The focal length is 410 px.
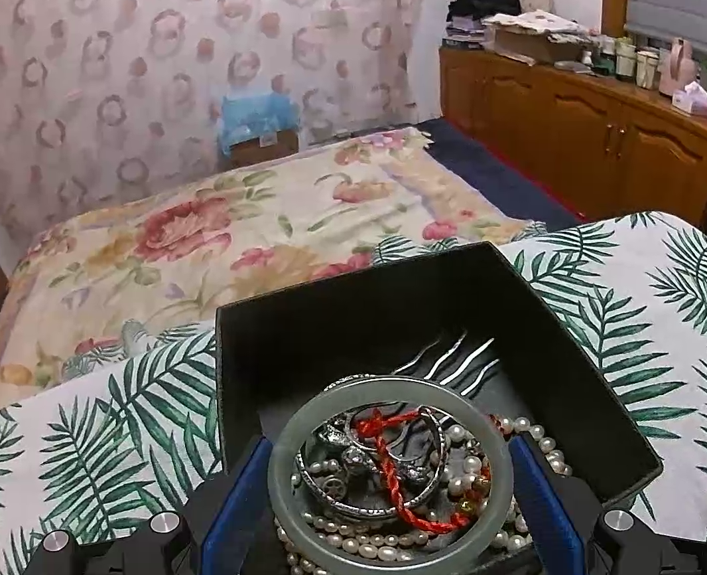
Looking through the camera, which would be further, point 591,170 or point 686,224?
point 591,170

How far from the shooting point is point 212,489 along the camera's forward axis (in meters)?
0.084

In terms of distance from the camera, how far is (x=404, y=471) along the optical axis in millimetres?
146

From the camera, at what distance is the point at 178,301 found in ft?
2.419

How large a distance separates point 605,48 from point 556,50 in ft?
0.908

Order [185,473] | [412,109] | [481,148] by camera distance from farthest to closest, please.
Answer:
[412,109] > [481,148] > [185,473]

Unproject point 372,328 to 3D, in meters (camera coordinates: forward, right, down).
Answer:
(0.189, 0.009, 0.019)

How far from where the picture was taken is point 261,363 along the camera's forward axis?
17.8 centimetres

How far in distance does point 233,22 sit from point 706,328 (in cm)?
196.5

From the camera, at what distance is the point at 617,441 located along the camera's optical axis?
0.109 metres

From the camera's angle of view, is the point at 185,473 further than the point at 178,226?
No

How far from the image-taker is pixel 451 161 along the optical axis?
3.653 feet

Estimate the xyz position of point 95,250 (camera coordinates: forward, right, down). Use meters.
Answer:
(0.943, -0.699, -0.118)

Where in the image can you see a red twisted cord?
(388, 469)

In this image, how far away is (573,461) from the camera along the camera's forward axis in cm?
13.9

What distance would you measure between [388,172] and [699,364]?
98.4 centimetres

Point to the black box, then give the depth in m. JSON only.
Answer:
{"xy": [586, 375], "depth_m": 0.126}

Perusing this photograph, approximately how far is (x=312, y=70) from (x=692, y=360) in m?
1.961

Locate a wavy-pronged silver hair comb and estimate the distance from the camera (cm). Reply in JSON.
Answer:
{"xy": [447, 358], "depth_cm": 20.0}

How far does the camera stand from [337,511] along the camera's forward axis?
0.135 meters
